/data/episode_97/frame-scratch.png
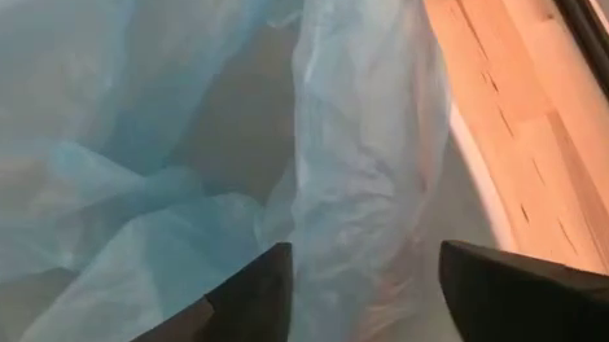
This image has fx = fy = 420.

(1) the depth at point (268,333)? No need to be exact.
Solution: 8 centimeters from the camera.
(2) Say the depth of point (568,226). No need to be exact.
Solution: 38 centimeters, roughly.
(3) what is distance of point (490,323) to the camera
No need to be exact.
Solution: Around 8 centimeters.
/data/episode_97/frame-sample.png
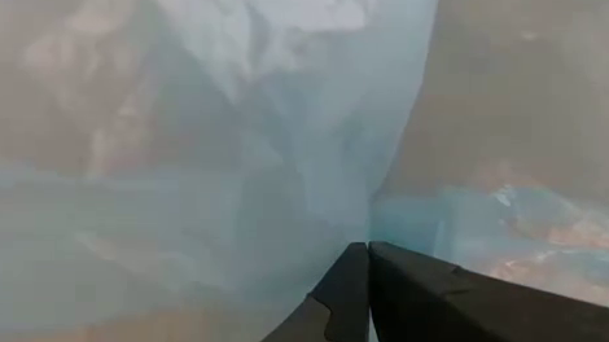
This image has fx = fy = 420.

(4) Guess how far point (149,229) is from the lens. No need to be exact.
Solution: Close to 13 centimeters.
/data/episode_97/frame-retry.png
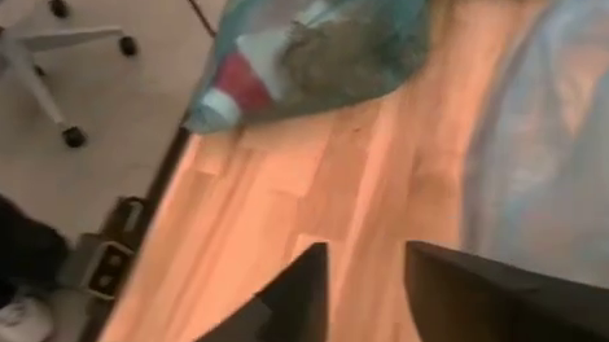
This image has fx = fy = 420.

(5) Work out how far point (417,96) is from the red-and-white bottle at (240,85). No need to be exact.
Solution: It comes to 18 centimeters.
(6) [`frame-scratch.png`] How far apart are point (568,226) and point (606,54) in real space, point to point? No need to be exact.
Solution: They're about 19 centimeters apart.
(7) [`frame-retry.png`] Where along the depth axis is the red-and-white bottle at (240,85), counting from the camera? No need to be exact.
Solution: Somewhere near 40 centimeters.
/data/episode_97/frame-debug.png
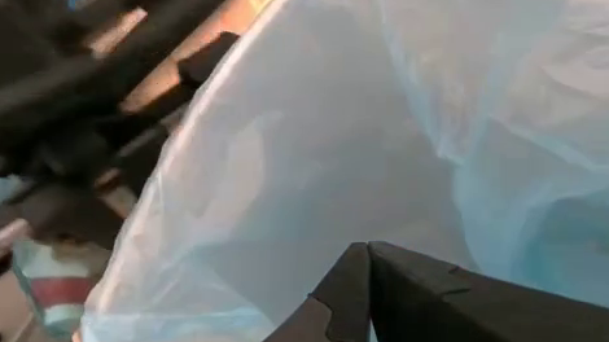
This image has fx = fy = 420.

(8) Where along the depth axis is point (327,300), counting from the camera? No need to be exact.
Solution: 7 centimeters or so.
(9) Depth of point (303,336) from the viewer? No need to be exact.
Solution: Close to 6 centimeters.
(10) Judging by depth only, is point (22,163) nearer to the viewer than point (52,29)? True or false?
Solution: False
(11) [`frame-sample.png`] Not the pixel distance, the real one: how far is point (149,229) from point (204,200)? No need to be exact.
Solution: Best guess: 2 centimeters.
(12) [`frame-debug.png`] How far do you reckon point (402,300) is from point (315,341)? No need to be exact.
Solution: Best guess: 2 centimeters.
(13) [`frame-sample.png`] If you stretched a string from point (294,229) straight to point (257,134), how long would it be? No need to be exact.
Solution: approx 3 centimeters
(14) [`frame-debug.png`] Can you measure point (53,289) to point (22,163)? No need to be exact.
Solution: Straight line: 39 centimeters.
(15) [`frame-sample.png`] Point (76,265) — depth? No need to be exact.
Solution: The camera is 13 centimeters from point (76,265).
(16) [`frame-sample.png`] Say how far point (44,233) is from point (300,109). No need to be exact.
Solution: Close to 9 centimeters.
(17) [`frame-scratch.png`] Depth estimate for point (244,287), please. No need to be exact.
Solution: It's 8 centimeters away.
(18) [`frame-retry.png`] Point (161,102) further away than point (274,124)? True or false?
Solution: True
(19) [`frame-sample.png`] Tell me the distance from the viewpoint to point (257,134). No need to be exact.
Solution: Estimated at 13 centimeters.
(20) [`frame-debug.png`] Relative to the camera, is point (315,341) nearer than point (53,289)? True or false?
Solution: True
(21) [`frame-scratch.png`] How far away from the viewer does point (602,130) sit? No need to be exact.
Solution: Somewhere near 40 centimeters.
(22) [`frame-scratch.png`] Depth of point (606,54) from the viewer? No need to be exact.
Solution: Approximately 42 centimeters.
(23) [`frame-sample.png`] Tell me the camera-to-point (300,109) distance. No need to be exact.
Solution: Maybe 13 centimeters.
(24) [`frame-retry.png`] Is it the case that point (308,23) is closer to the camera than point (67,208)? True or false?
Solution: True
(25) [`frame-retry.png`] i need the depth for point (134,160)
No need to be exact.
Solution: Point (134,160) sits about 134 centimeters away.
